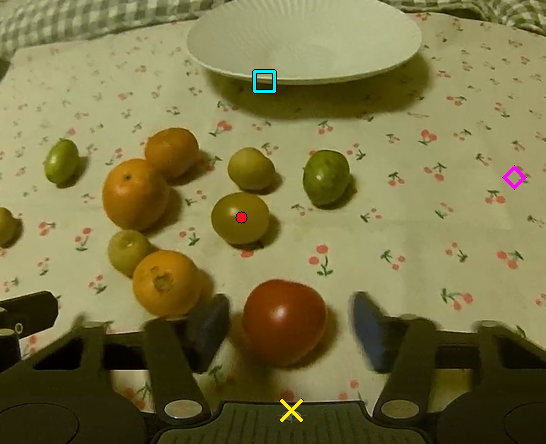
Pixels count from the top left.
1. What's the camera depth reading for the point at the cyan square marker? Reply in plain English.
9.5 inches, roughly.
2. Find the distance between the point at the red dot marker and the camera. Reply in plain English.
I'd say 7.7 inches.
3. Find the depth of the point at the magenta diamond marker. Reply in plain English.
Roughly 8.7 inches.
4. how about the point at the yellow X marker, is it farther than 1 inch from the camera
Yes.
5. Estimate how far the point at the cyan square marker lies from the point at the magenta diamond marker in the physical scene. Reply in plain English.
7.5 inches
